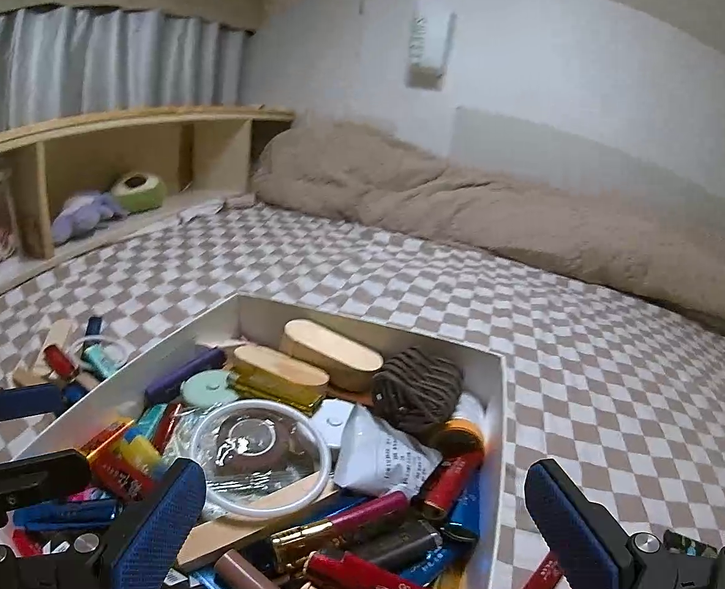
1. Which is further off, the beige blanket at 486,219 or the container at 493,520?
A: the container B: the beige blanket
B
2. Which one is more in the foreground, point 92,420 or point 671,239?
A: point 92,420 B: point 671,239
A
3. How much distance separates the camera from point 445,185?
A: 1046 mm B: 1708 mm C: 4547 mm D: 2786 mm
A
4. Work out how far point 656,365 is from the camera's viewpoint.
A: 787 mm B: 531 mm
B
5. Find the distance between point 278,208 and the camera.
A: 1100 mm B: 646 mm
A
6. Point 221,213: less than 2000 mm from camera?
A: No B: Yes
B
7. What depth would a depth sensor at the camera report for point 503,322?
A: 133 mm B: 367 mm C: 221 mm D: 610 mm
D
